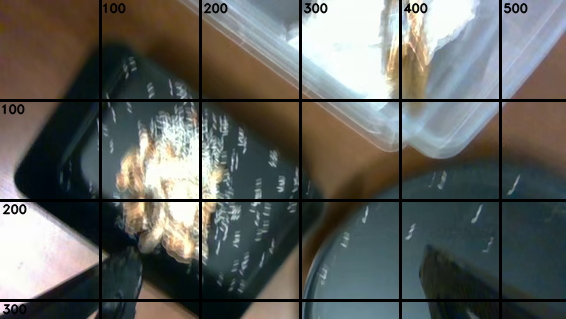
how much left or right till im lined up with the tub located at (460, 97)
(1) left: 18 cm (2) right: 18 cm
2
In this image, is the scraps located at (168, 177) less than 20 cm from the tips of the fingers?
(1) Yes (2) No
2
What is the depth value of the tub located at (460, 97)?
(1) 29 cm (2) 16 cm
1
